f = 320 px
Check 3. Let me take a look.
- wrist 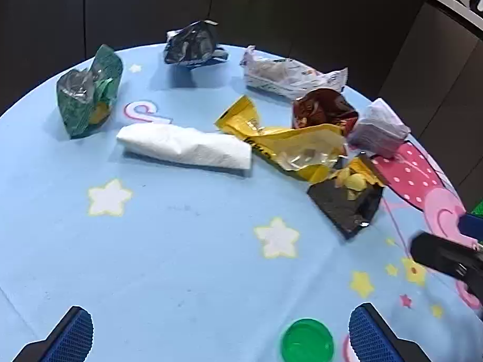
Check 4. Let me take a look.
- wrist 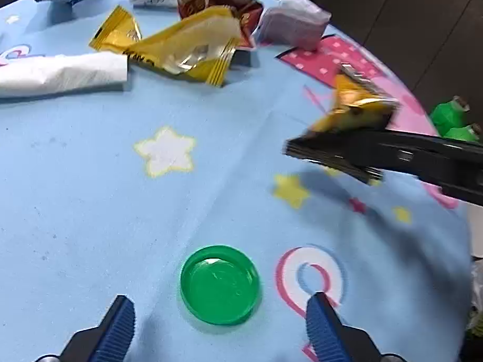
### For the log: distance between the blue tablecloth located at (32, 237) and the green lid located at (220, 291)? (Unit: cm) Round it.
10

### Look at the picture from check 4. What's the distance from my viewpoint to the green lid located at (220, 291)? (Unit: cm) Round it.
15

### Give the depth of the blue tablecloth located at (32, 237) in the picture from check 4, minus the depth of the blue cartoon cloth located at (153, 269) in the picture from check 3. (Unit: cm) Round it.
-7

